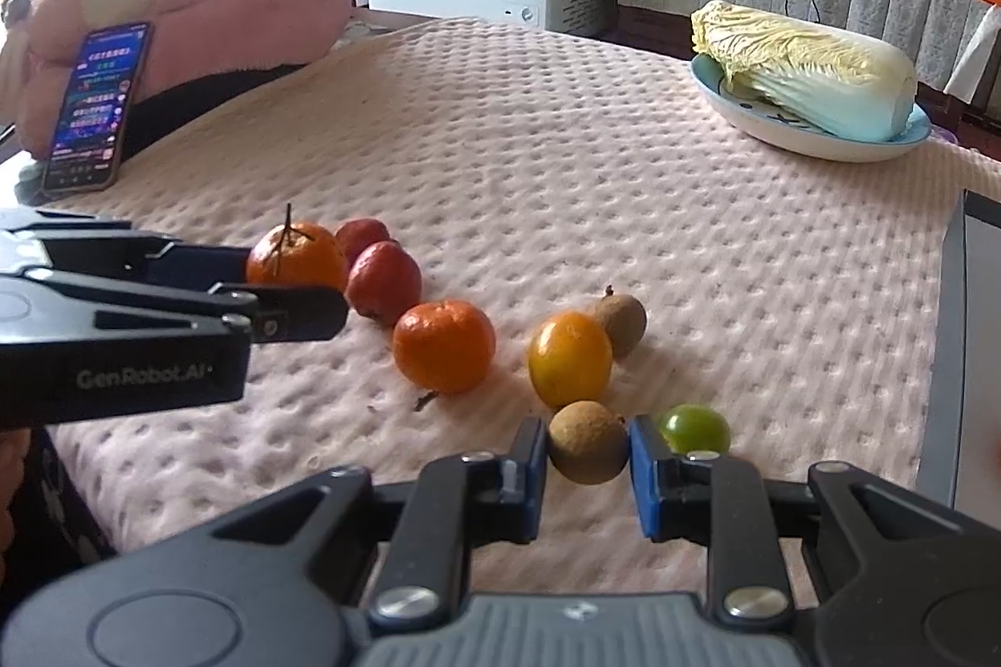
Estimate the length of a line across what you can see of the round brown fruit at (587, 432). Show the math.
Actual span ≈ 2.1 cm
Edge pixels: (586, 401), (590, 486)
Span in the image = √((590 - 586)² + (486 - 401)²) = 85 px
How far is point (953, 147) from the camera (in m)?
0.459
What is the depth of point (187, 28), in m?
0.398
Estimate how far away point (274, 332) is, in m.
0.166
